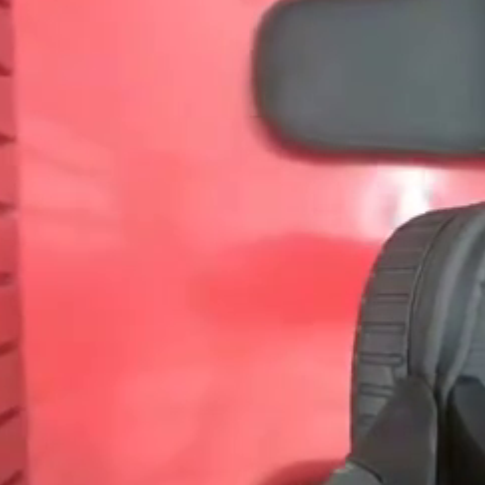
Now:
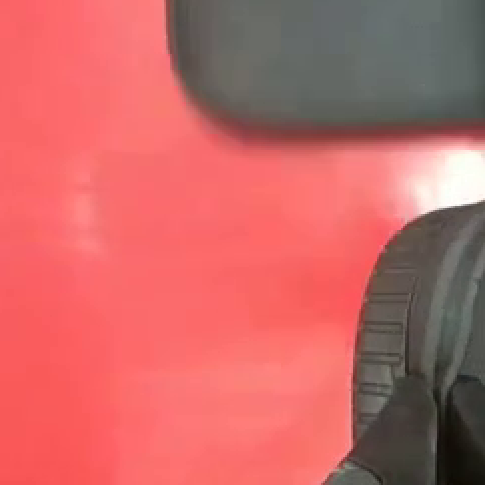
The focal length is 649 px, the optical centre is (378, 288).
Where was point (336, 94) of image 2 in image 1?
[383, 125]
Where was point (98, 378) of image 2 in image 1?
[164, 348]
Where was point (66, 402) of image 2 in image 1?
[135, 368]
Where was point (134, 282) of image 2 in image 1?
[199, 268]
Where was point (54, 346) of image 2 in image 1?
[127, 320]
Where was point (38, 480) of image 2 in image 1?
[106, 436]
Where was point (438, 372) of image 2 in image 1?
on the gripper
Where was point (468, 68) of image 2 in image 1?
out of view
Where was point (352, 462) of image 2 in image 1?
on the gripper
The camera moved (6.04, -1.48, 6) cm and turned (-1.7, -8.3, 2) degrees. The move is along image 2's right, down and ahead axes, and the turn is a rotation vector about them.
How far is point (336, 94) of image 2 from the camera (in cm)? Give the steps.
Match in image 1: (383, 125)
Lens distortion: small
With the camera's turn undone = (383, 125) rotated by (1.7, 8.3, -2) degrees = (472, 101)
Disparity in x = 472 - 336 = 136 px
Pixels from centre = 472 - 378 = 94 px
Depth = (focal length * move right - pixels from centre * move ahead) / disparity = (649 * 6.04 - 94 * 6) / 136 = (3919.96 - 564) / 136 = 3355.96 / 136 = 24.7 cm
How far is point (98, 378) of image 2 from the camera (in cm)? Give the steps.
Match in image 1: (164, 348)
Lens distortion: small
With the camera's turn undone = (164, 348) rotated by (1.7, 8.3, -2) degrees = (266, 332)
Disparity in x = 266 - 98 = 168 px
Pixels from centre = 266 - 378 = -112 px
Depth = (focal length * move right - pixels from centre * move ahead) / disparity = (649 * 6.04 - (-112) * 6) / 168 = (3919.96 - (-672)) / 168 = 4591.96 / 168 = 27.3 cm
